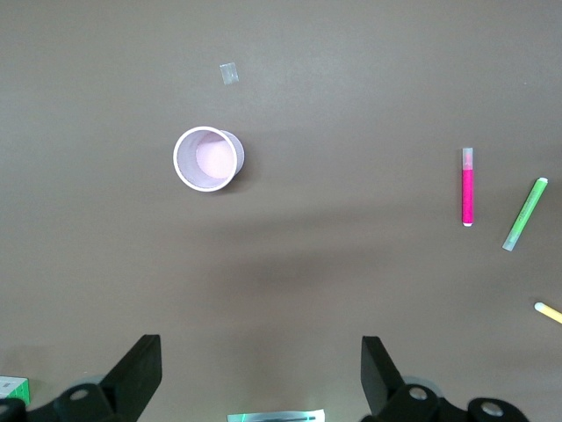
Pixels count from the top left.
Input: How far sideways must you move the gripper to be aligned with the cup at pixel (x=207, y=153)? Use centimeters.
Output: 11.6 centimeters to the left.
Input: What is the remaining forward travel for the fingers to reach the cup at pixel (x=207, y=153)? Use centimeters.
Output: About 40.8 centimeters.
